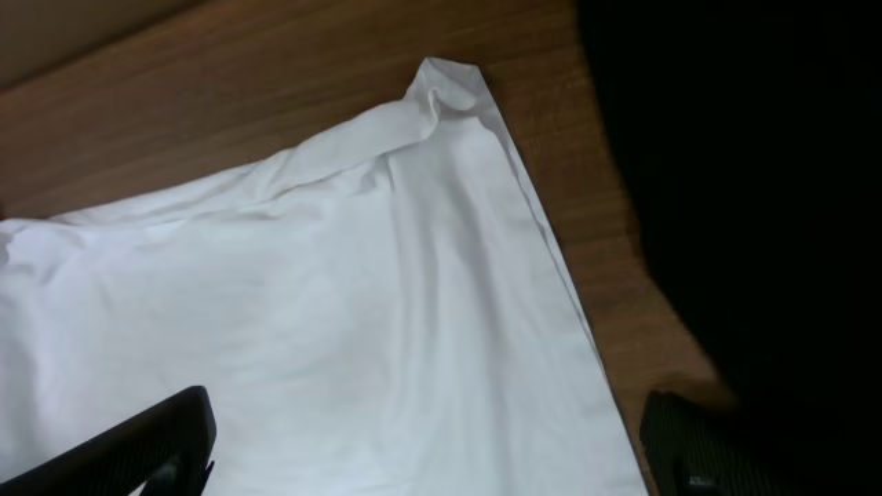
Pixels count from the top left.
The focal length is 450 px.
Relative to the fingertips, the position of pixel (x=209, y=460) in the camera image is lower.
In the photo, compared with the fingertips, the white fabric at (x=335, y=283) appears higher.
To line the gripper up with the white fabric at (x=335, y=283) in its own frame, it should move 7.2 centimeters left and 8.2 centimeters down.
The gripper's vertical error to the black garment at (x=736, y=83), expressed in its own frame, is 5.1 centimeters up.
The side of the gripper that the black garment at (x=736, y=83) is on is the right.
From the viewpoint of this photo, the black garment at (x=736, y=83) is 25.3 centimeters away.
